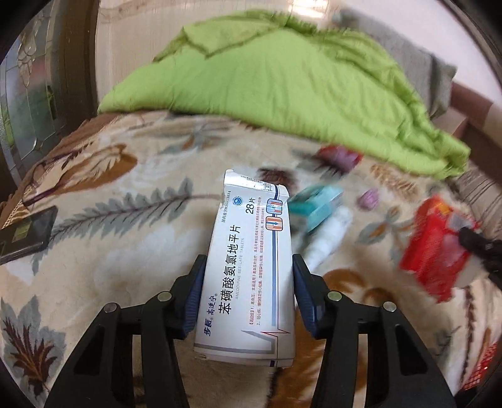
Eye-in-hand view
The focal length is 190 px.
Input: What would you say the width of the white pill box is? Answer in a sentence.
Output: It measures about 1.9 inches.
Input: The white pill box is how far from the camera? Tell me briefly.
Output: Looks like 3.9 inches.
